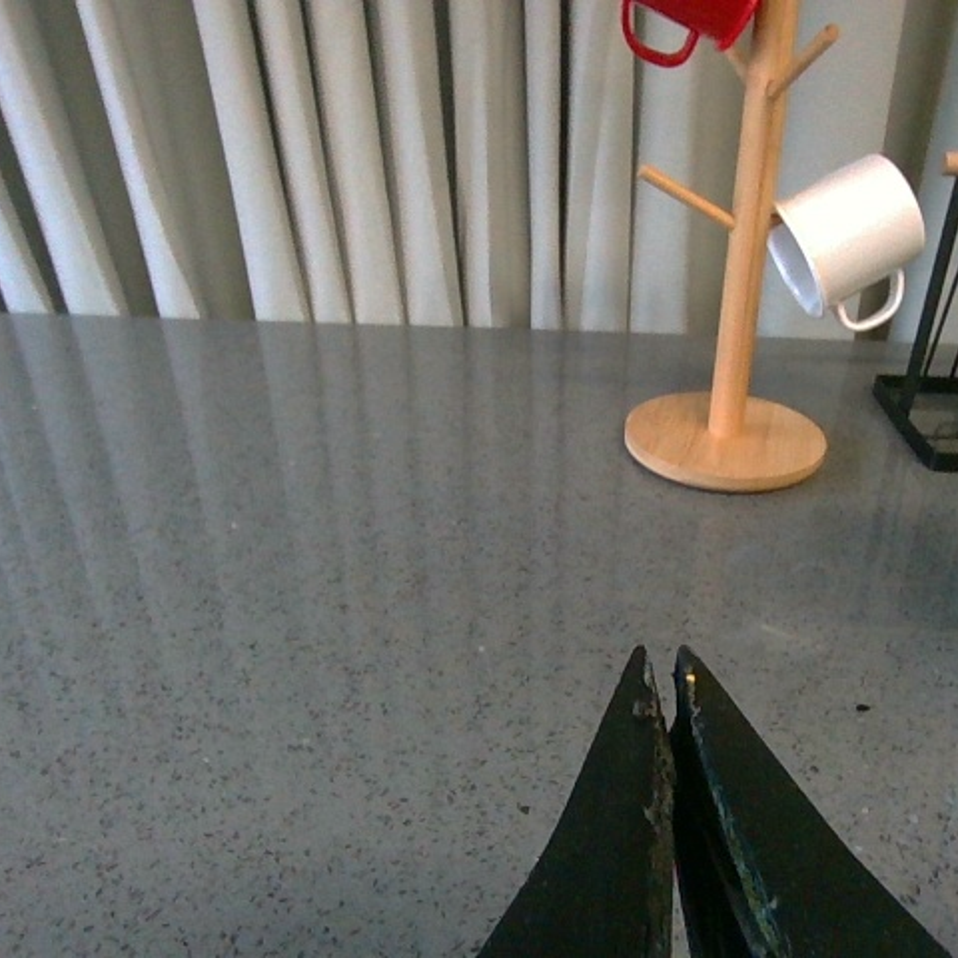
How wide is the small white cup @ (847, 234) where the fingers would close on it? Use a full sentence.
A gripper closing on the small white cup @ (847, 234) needs an opening of about 0.081 metres.
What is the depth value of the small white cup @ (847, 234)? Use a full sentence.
Seen from the camera, the small white cup @ (847, 234) lies at a depth of 0.422 metres.
